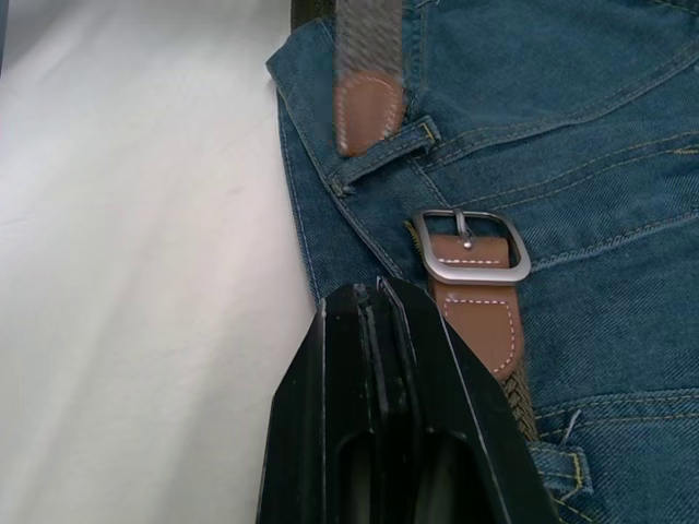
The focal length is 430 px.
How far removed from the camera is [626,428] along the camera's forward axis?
0.335ft

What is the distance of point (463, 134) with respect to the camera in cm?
15.8

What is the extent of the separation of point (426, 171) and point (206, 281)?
82 mm

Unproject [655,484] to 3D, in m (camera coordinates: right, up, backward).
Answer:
(0.069, -0.050, -0.094)

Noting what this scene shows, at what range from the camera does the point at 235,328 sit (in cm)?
12.1

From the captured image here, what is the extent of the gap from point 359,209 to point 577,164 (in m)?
0.084

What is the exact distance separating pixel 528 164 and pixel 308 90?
0.293ft

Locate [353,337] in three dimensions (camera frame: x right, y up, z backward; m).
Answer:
(0.001, -0.012, -0.067)

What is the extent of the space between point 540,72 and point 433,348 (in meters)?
0.172

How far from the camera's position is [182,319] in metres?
0.124

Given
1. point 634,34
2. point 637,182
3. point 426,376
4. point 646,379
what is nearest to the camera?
point 426,376

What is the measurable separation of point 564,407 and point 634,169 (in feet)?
0.320

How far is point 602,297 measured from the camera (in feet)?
0.410

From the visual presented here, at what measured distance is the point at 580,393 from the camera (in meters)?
0.108

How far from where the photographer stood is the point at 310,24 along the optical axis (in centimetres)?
18.7

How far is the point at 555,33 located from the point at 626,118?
0.062 meters

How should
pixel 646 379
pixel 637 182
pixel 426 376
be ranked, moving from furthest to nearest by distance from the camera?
pixel 637 182
pixel 646 379
pixel 426 376

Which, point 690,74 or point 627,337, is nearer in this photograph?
point 627,337

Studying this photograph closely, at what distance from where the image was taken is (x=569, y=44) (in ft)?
0.658

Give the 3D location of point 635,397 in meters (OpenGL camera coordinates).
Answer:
(0.073, -0.035, -0.106)

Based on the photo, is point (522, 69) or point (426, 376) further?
point (522, 69)

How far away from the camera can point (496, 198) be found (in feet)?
0.472

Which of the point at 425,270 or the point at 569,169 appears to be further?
the point at 569,169
